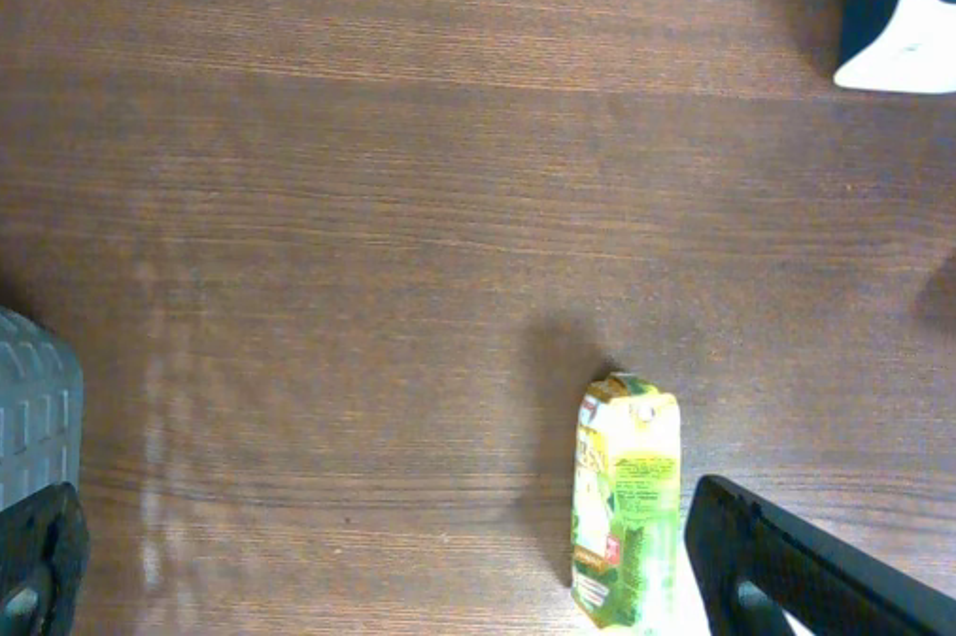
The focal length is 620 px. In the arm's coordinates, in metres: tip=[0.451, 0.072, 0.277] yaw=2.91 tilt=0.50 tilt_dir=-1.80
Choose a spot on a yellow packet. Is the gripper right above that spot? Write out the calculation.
Yellow packet: at (626, 457)
Going straight down, the gripper lands at: (389, 372)
Gap right in the image ≈ 0.126 m
Gap up in the image ≈ -0.039 m
Image right, in the arm's axes = (cos(yaw), sin(yaw)) = (cos(2.91), sin(2.91)) = (-0.973, 0.230)
Image up, in the arm's axes = (-sin(yaw), cos(yaw)) = (-0.230, -0.973)
Move = gap right · image right + gap up · image up = 0.126 · (-0.973, 0.230) + (-0.039) · (-0.230, -0.973) = (-0.114, 0.067) m
Goal = tip + move = (0.451, 0.072) + (-0.114, 0.067) = (0.337, 0.139) m
Distance to move = √((-0.114)² + 0.067²) = 0.132 m
Lined up (within 0.02 m)? 0.132 ≥ 0.02, so no
